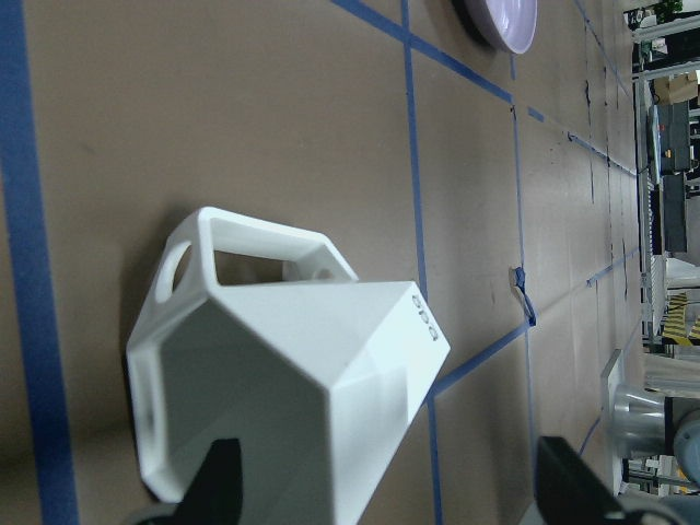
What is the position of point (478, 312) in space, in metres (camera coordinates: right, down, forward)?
(0.104, 0.043, 0.426)

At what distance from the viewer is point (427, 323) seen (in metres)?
0.206

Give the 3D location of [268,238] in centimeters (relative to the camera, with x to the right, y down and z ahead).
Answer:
(-3.4, -0.9, 19.9)

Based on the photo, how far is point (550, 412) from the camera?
627 millimetres

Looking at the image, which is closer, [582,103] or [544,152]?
[544,152]

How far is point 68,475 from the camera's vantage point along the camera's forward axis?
14.5cm

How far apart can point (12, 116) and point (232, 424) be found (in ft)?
0.340

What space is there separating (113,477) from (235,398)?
0.052 metres

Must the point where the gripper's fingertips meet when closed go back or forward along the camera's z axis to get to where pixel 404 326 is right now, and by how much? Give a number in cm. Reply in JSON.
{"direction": "forward", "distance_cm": 2.0}

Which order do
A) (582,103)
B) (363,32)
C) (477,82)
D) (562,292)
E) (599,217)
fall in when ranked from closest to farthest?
(363,32)
(477,82)
(562,292)
(582,103)
(599,217)

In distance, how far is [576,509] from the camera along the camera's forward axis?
0.120 meters

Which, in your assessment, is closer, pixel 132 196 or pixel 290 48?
pixel 132 196

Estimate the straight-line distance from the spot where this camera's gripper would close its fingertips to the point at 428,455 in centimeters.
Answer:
19.6

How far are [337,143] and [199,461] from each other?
166mm

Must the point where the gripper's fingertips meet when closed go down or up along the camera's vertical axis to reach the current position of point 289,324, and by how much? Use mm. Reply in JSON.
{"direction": "up", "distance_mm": 41}

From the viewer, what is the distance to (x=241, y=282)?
0.665 ft

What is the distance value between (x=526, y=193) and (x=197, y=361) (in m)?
0.489

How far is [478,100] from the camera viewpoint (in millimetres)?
440

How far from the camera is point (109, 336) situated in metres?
0.157

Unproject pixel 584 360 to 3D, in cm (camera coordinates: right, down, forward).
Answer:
(37.4, 16.0, 82.3)

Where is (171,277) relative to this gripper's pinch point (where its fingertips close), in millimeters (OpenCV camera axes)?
(-71, -53, 4)

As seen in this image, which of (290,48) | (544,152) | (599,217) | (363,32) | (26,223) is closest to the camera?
(26,223)

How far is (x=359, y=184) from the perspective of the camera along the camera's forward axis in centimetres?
27.8

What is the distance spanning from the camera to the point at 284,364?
12.9 cm

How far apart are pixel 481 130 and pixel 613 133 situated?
0.955 m

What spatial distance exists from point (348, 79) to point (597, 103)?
93.5cm

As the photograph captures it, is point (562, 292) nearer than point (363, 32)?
No
